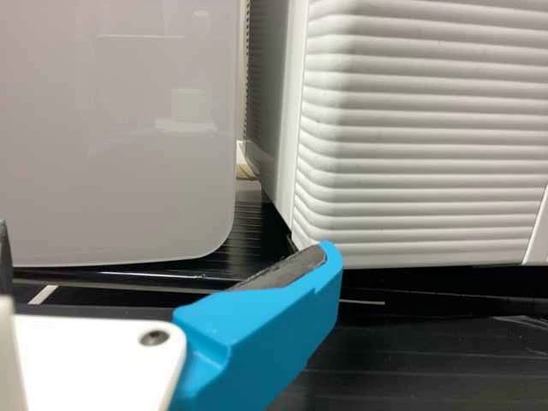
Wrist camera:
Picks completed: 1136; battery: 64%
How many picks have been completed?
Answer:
1136 picks
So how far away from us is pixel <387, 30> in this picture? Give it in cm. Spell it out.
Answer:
Seventeen centimetres.
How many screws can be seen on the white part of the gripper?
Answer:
One
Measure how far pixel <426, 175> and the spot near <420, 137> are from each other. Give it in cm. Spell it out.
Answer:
Two centimetres.
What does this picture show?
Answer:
A blue gripper finger with a dark pad reaches toward two pale appliance-like objects, one smooth and one ribbed, on a dark surface.
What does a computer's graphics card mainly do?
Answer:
It produces the images that are shown on the screen.
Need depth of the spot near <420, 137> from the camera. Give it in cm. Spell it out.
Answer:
Eighteen centimetres.
